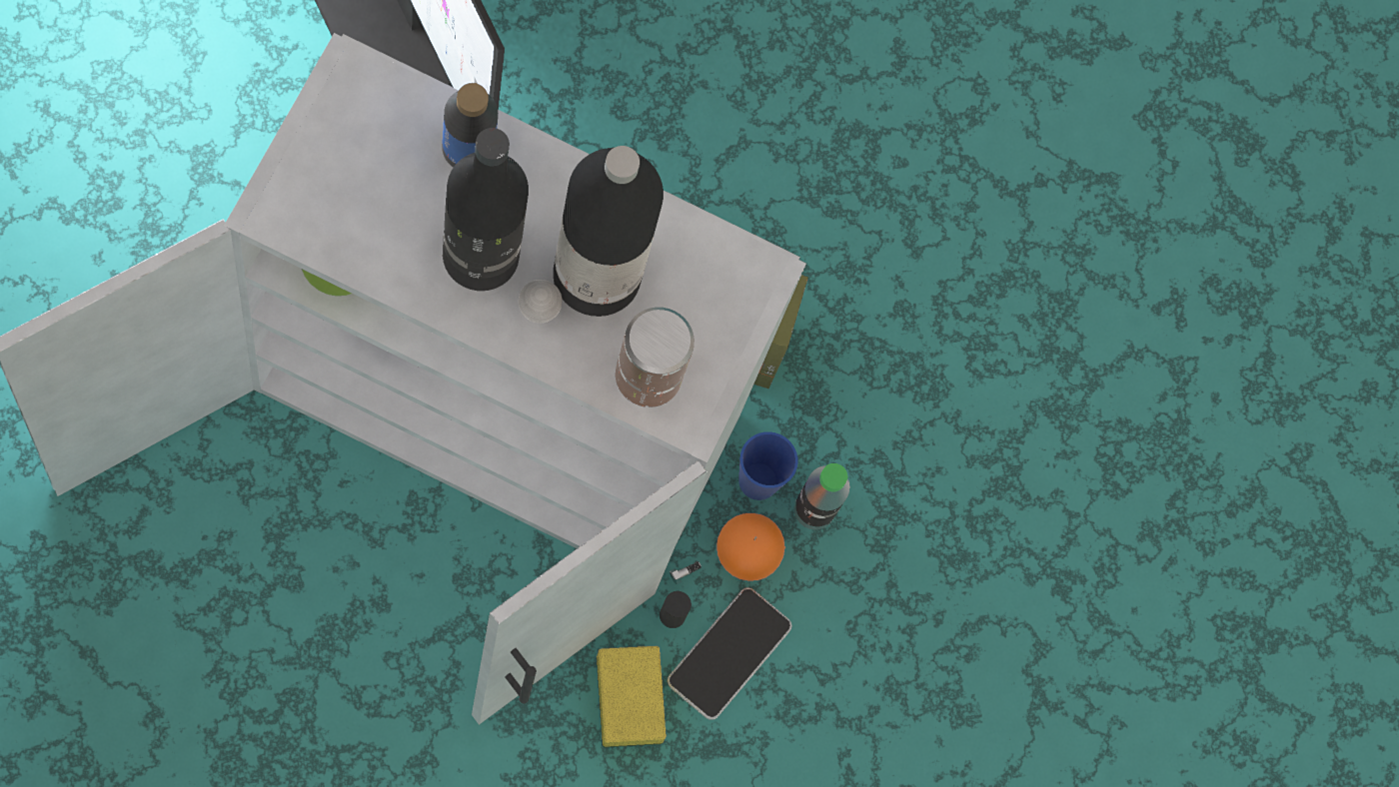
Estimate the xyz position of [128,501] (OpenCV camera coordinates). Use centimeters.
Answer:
(-65.5, 12.4, 331.1)

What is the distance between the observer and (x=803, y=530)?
3387 mm

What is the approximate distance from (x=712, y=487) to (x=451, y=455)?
0.309 meters

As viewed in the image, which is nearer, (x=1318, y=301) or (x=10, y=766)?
(x=10, y=766)

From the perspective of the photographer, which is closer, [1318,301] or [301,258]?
[301,258]

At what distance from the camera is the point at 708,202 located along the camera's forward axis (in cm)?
349.1

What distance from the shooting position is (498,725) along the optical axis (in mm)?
3283

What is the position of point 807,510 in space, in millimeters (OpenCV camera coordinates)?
(125, 135, 3330)

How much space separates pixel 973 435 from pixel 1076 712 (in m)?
0.350

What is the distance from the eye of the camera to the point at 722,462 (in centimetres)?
340.0

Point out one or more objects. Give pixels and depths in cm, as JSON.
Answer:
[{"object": "bolt", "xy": [684, 572], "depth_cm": 334.4}, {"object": "bottle", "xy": [607, 231], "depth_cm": 262.1}]

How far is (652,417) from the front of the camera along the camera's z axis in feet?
9.267

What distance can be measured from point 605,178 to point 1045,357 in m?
1.039

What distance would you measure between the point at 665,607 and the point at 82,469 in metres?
0.677

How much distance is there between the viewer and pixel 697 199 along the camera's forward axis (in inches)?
137.40

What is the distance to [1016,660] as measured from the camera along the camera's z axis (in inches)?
132.67

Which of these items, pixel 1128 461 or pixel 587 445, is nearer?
pixel 587 445

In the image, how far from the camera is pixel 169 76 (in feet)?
11.359
